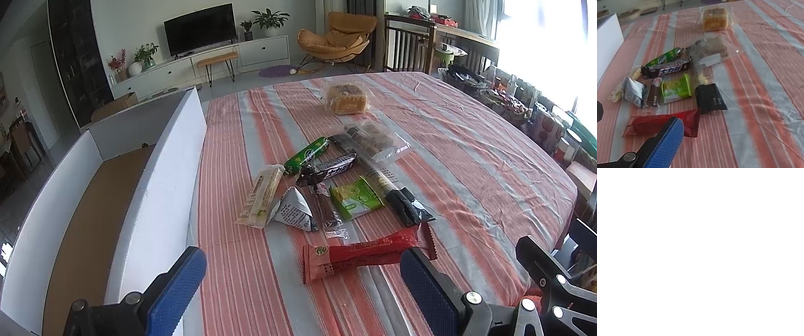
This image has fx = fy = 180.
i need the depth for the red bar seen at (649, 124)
24.3 centimetres.

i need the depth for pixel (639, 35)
57.3 centimetres.

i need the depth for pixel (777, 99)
26.6 centimetres.

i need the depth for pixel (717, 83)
32.5 centimetres.

